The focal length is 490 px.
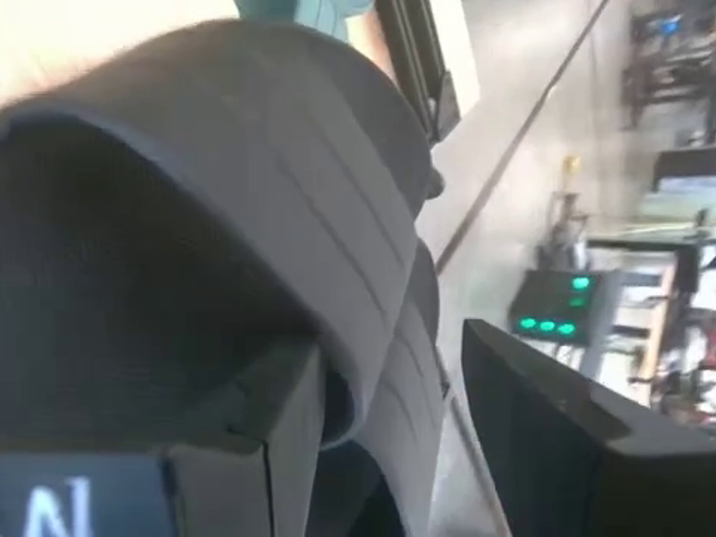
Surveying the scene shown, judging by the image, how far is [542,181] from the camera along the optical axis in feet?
11.453

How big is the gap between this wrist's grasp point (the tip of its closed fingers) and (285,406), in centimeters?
3.8

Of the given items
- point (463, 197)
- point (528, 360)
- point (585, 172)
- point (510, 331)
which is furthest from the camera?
point (585, 172)

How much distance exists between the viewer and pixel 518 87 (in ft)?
10.164

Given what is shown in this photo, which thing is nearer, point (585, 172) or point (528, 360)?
point (528, 360)

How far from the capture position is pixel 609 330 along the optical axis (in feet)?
9.964

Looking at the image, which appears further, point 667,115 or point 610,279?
point 667,115

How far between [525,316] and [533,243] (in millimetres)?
540

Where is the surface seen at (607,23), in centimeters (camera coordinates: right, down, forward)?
(203.3, -200.0, 401.6)

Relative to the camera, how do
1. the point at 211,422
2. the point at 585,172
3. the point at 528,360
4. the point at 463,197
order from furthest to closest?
1. the point at 585,172
2. the point at 463,197
3. the point at 528,360
4. the point at 211,422

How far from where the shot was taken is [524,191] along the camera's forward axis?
3.281 m

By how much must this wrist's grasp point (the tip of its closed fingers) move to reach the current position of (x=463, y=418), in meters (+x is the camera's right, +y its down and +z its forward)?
(0.555, 0.785, 2.517)

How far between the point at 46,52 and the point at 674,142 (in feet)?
16.642

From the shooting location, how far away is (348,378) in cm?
10.0

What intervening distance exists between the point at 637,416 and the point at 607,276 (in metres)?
3.619

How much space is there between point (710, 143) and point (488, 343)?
16.601 feet

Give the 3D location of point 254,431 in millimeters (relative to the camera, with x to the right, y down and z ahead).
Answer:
(-15, 23, 67)

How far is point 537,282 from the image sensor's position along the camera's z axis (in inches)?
134.10

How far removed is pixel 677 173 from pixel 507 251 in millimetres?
2106

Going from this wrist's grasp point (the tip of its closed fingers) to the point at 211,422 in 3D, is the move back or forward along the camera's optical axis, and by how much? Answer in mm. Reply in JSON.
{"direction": "back", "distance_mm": 46}

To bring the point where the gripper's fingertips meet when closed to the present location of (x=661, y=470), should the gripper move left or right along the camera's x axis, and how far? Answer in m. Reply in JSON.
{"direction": "right", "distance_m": 0.025}

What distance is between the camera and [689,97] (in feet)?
13.669

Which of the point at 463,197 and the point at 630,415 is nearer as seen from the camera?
the point at 630,415

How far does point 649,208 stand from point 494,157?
6.590 ft

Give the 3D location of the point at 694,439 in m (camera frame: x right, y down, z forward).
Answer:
(0.043, 0.022, 0.063)

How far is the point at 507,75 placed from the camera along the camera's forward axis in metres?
2.968

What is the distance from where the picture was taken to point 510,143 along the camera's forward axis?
120.26 inches
